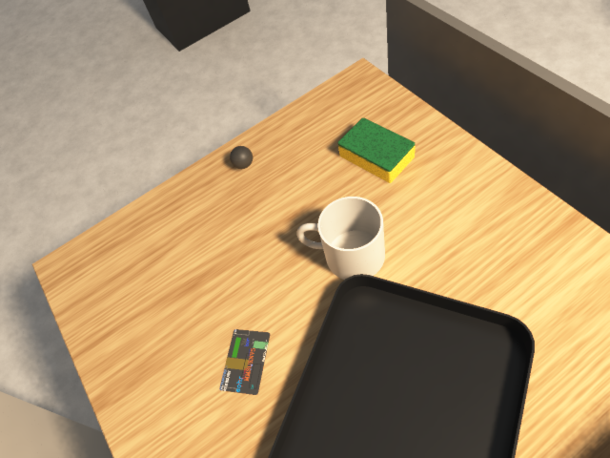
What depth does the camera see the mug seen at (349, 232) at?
755 mm
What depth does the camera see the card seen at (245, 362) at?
674 mm
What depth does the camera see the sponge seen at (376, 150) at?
793 mm
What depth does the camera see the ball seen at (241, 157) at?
834 mm
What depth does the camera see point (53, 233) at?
1761 mm
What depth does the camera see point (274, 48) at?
2123 mm
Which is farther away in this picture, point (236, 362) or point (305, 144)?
point (305, 144)
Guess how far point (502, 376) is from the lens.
607 mm
